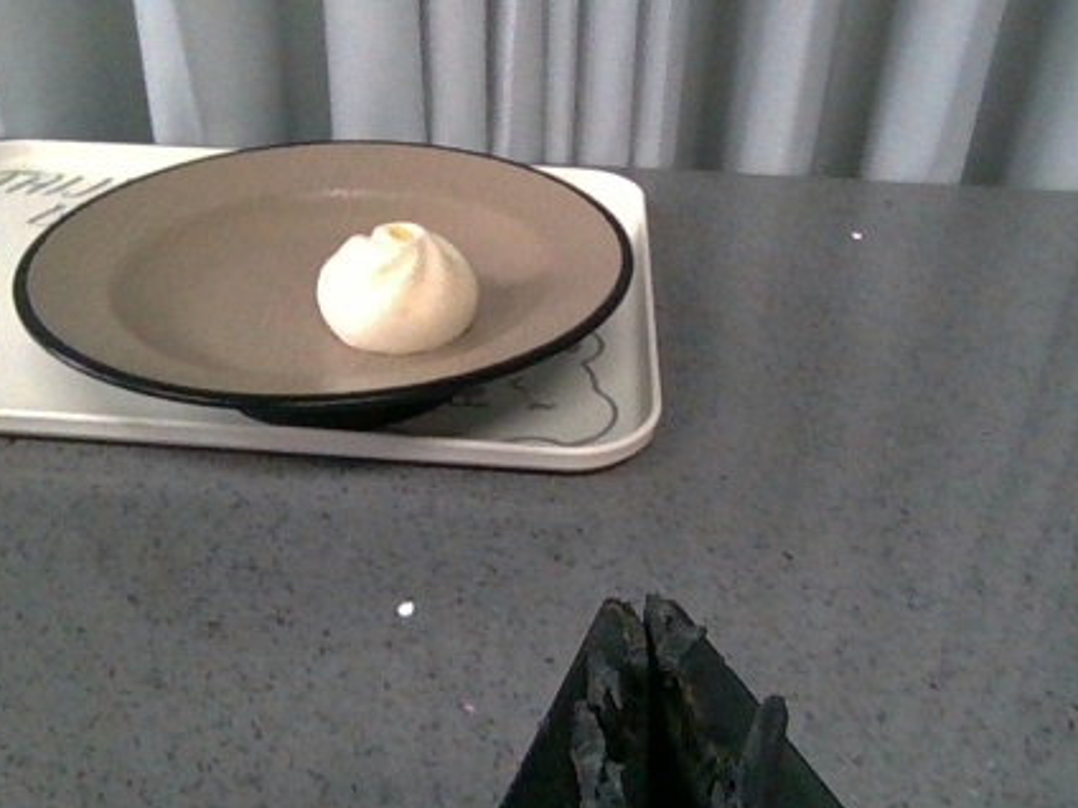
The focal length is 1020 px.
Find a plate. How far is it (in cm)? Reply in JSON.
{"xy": [169, 285], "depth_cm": 39.8}
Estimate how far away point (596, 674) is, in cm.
8.3
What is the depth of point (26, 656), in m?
0.28
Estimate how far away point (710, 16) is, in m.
0.59
